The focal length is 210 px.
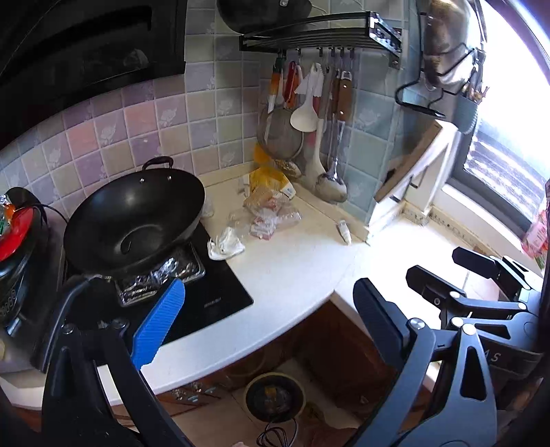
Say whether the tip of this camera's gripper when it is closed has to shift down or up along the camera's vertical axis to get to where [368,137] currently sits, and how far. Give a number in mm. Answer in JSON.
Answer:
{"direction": "up", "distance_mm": 240}

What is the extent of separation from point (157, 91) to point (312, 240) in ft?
2.292

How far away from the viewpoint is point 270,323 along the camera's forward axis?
40.4 centimetres

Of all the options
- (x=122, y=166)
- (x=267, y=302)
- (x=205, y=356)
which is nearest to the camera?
(x=205, y=356)

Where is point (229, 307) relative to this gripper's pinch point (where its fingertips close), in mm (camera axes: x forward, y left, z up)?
(294, 89, -158)

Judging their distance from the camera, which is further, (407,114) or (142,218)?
(142,218)

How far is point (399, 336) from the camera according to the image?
0.213 ft

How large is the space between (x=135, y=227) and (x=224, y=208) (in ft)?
0.995

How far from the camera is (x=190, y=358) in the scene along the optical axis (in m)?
0.328

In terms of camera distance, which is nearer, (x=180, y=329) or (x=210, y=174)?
(x=180, y=329)

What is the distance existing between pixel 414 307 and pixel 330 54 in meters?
0.699

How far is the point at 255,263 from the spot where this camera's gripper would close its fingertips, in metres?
0.409

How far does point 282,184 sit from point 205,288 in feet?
1.357

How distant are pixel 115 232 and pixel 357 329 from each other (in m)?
0.693

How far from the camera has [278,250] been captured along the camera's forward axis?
567 mm

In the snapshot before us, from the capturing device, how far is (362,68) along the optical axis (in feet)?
1.273

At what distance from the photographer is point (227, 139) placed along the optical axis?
2.602ft

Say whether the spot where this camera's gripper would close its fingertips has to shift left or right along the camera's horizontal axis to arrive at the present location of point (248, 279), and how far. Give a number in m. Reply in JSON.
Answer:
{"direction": "left", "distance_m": 0.052}

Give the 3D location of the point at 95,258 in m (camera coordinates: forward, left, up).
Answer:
(0.376, 0.425, -0.097)

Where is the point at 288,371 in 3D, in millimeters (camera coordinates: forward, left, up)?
(846, -93, -761)

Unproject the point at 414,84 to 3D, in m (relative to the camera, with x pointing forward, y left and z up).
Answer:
(0.327, -0.331, 0.309)

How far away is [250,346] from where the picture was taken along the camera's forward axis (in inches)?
14.29

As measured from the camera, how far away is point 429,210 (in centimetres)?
66.7

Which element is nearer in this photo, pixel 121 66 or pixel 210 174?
pixel 121 66

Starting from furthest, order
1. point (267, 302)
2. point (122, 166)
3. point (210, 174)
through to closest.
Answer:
point (210, 174) > point (122, 166) > point (267, 302)

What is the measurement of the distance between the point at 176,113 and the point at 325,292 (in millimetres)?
726

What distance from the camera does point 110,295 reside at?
0.399 m
